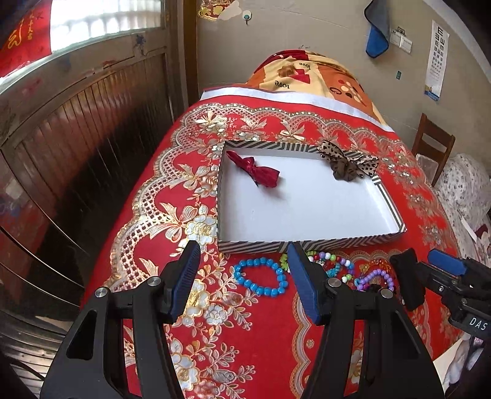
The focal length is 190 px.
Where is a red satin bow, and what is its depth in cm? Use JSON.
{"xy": [263, 175], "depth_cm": 29.9}
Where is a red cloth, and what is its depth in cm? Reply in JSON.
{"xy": [236, 344], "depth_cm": 17.5}
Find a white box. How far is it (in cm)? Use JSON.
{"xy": [316, 209], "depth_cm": 30.8}
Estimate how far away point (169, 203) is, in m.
0.302
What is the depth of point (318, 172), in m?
0.372
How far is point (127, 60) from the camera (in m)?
0.315
